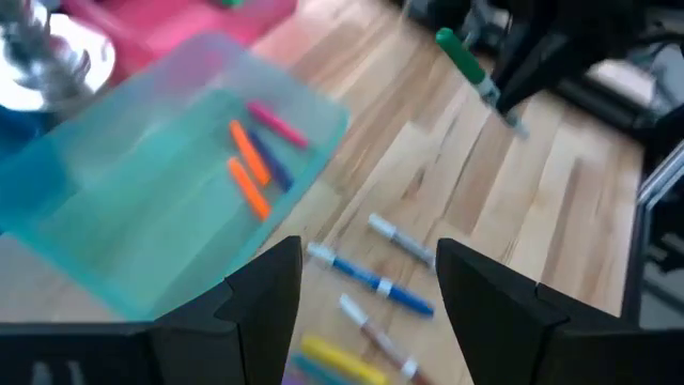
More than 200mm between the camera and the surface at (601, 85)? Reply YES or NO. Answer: YES
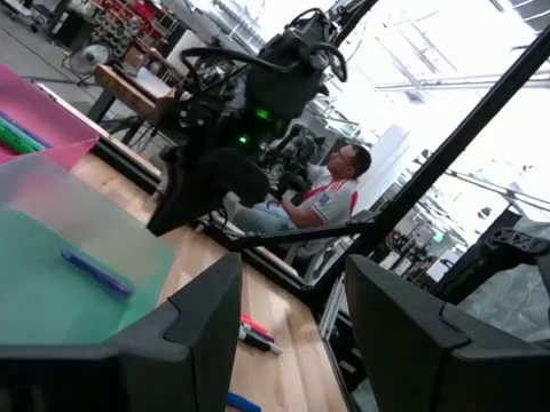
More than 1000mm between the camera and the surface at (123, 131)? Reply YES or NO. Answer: YES
